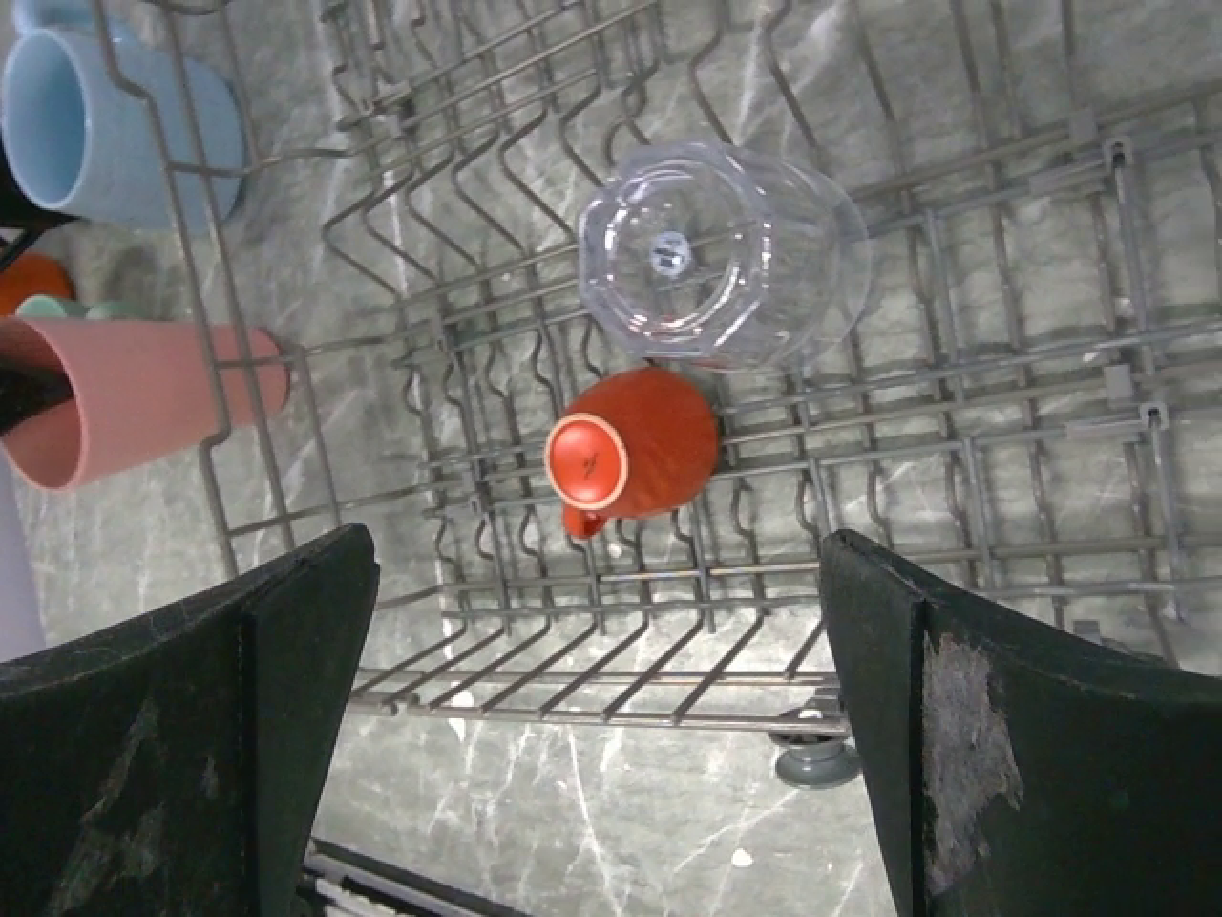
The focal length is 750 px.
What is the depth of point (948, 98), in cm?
26.9
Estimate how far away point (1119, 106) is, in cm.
24.5
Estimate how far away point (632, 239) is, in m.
0.233
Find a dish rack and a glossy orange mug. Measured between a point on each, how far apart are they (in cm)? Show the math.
Dish rack: at (1012, 430), depth ≈ 27.5 cm
Glossy orange mug: at (631, 453), depth ≈ 28.4 cm
Offset across the image ≈ 14.1 cm
Depth offset = 28.4 - 27.5 = 0.9 cm
Total distance = √(offset across the image² + depth offset²) = √(14.1² + 0.9²) = 14.1 cm
